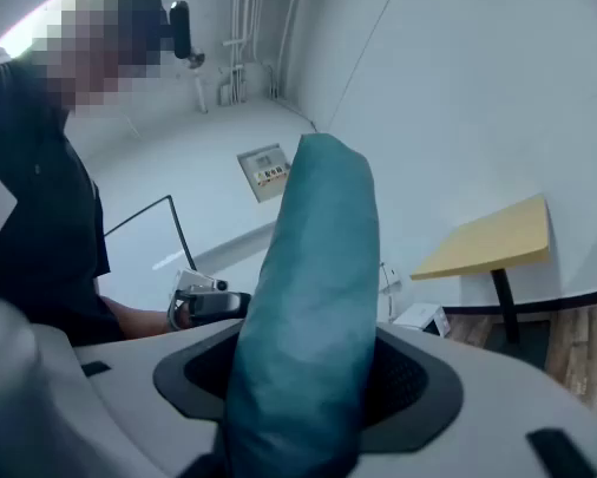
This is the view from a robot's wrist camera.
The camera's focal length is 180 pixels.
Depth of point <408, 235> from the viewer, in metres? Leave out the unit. 1.350
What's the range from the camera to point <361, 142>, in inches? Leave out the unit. 53.5
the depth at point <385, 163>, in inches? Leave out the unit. 49.8
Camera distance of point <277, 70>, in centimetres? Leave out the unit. 153.3
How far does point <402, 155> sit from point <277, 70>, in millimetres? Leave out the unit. 1674
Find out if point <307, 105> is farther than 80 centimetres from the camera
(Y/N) Y
